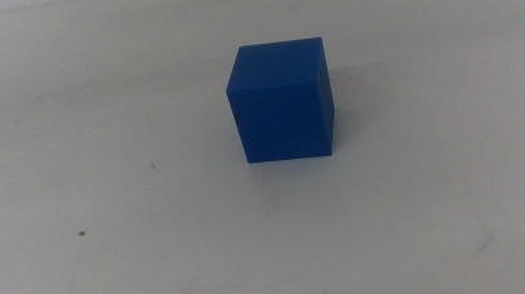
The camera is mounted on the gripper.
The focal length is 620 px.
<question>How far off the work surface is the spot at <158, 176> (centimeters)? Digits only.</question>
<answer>0.0</answer>
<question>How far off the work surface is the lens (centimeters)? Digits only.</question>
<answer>21.3</answer>
